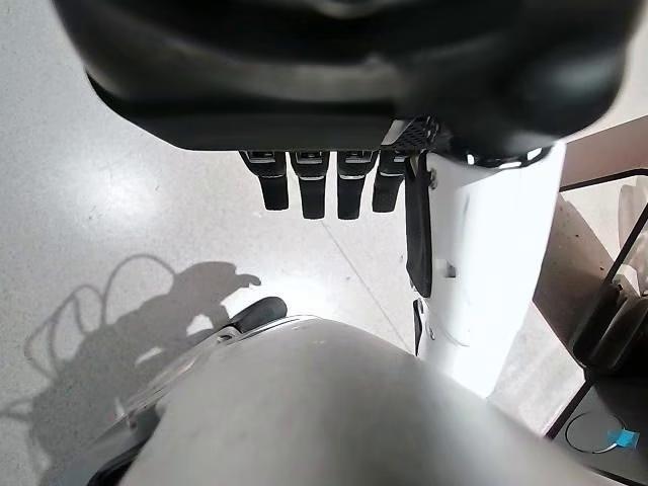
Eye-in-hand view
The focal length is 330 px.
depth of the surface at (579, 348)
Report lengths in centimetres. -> 94.6 cm
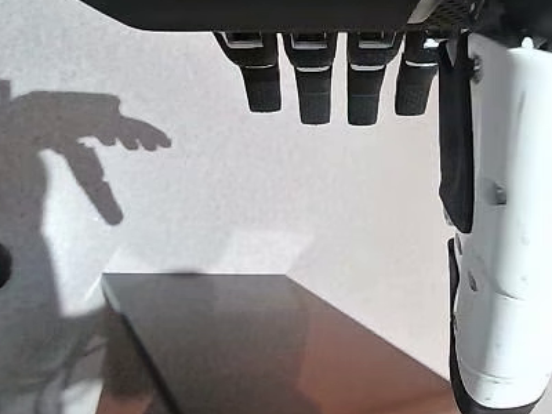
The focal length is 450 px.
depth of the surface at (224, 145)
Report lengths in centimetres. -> 64.0 cm
